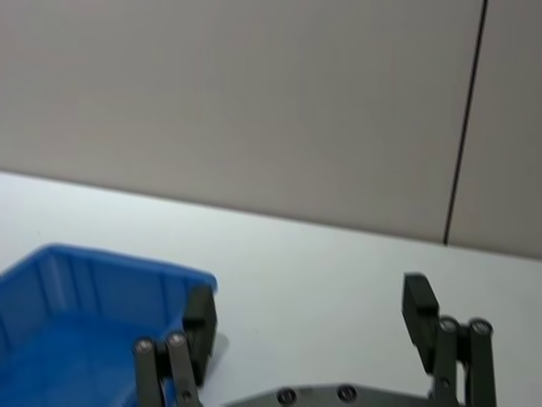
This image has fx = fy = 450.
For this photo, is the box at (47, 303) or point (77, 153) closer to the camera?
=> The box at (47, 303).
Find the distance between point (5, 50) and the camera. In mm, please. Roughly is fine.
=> 660 millimeters.
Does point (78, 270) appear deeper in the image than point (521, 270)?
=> No.
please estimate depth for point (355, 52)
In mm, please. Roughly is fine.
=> 506 millimeters.
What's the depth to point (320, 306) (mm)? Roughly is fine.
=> 466 millimeters.
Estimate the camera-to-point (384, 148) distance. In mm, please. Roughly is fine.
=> 541 millimeters.
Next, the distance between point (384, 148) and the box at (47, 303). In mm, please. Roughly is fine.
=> 396 millimeters.
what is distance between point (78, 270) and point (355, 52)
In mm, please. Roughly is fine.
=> 370 millimeters.
